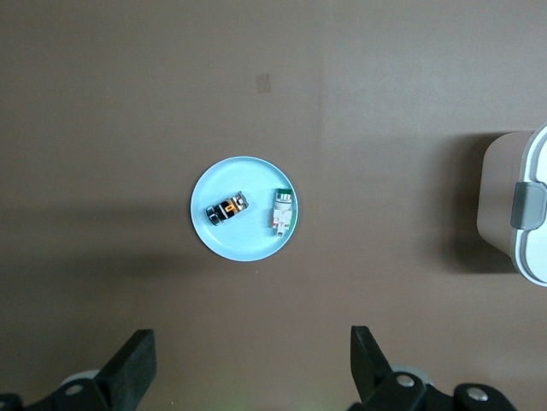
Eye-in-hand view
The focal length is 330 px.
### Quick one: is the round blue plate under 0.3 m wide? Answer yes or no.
yes

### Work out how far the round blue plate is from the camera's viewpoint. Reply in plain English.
I'd say 0.60 m.

